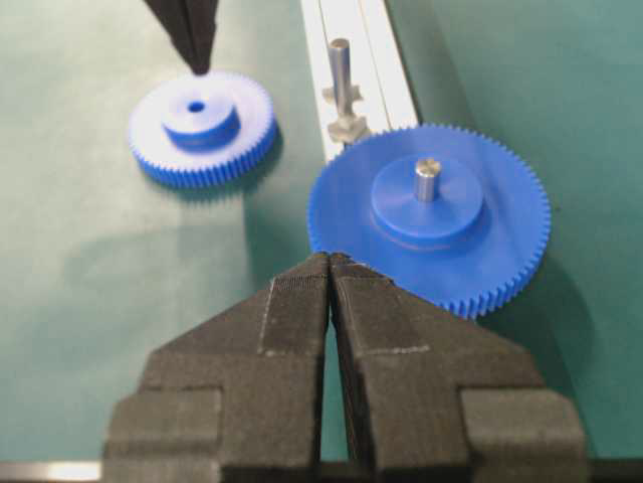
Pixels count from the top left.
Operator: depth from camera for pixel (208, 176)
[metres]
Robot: Roughly 0.416 metres.
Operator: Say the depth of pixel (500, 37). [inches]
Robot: The depth is 19.2 inches.
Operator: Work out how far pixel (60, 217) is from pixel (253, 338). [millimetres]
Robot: 353 millimetres
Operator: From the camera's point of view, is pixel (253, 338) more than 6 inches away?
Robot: nope
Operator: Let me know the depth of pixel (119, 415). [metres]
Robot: It's roughly 0.080 metres from the lens.
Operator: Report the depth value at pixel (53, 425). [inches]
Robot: Approximately 12.9 inches.
